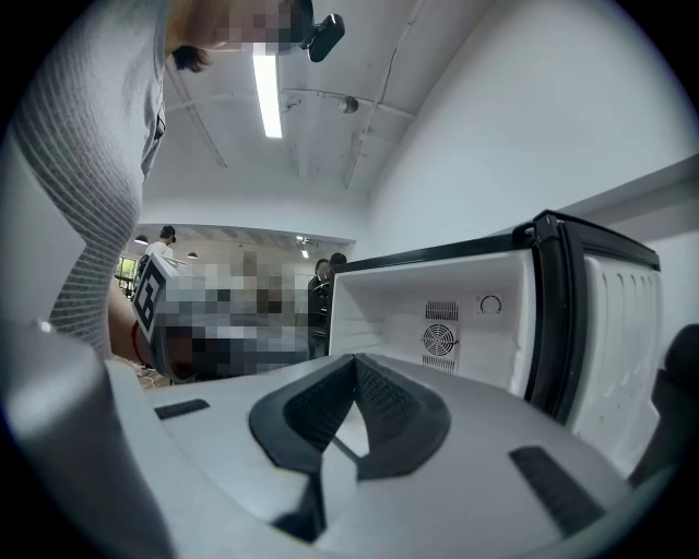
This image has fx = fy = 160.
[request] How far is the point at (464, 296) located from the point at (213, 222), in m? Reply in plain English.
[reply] I get 3.21 m.
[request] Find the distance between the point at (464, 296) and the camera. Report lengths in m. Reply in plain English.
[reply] The camera is 0.35 m from the point at (464, 296).
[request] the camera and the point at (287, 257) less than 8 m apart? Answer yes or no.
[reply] Yes.
